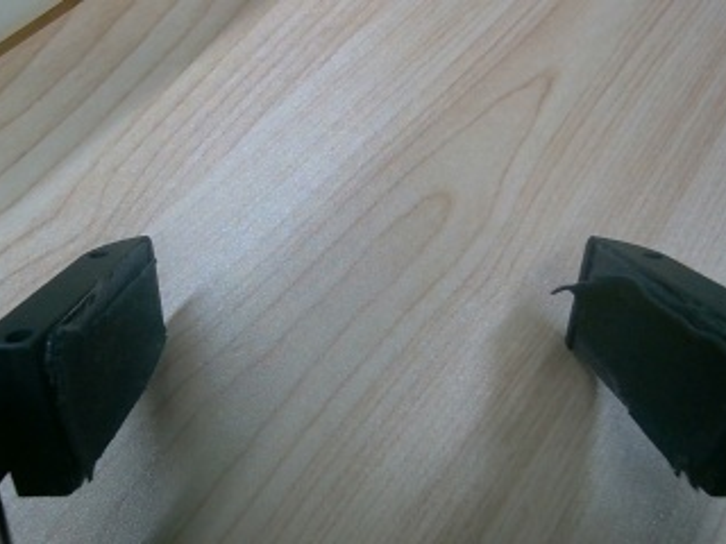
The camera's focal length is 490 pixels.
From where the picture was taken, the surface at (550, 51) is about 14 cm away.
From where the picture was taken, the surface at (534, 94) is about 13 cm away.
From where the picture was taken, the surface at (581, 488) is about 9 cm away.
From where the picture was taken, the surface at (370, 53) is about 13 cm away.
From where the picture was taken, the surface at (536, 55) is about 14 cm away.
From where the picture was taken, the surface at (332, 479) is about 9 cm away.
